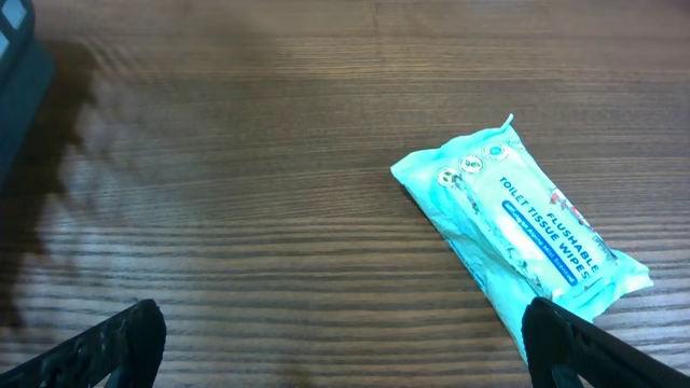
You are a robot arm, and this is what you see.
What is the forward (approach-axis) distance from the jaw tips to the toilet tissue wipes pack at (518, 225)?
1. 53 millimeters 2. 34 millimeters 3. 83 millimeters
3
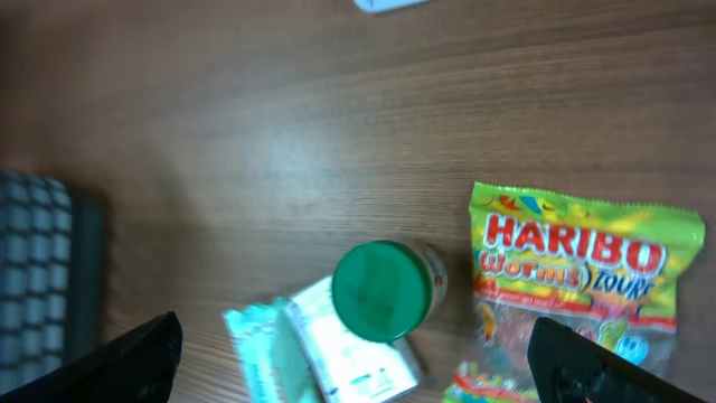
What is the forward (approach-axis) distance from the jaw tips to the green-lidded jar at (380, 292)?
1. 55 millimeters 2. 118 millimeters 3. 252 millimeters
2
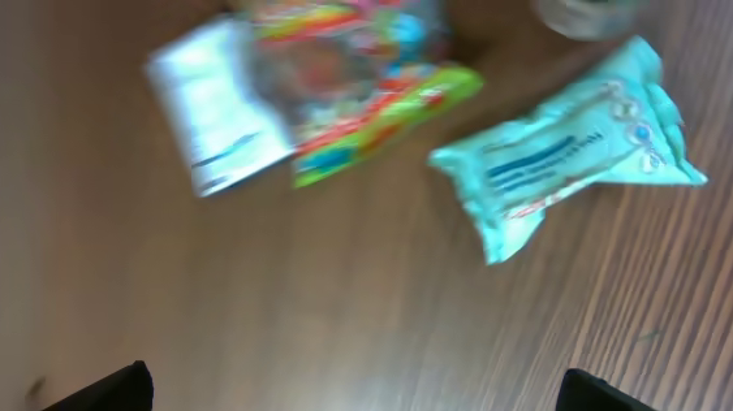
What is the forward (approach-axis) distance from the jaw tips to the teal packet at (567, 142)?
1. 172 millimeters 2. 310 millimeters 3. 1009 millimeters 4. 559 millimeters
1
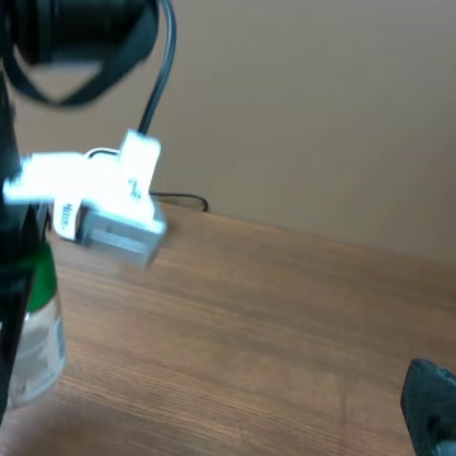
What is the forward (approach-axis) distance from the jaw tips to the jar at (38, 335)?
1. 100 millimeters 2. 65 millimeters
1
